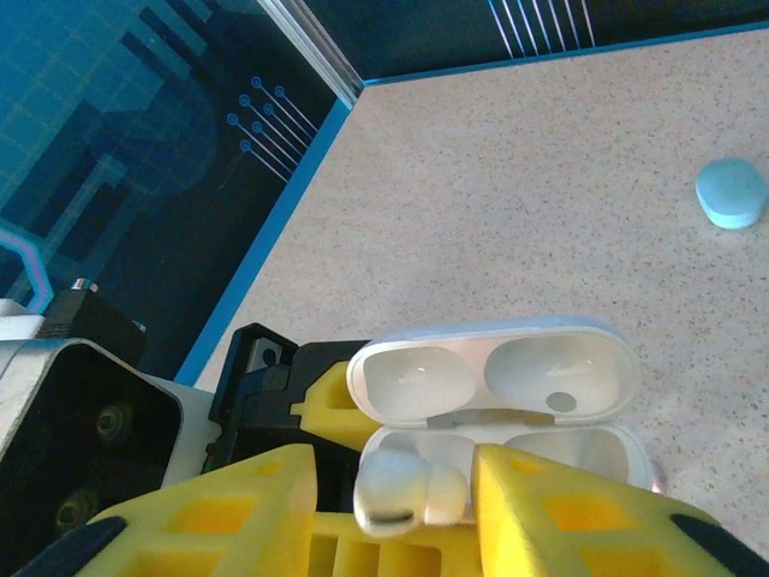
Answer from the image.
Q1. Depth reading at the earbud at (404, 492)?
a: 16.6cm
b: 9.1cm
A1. b

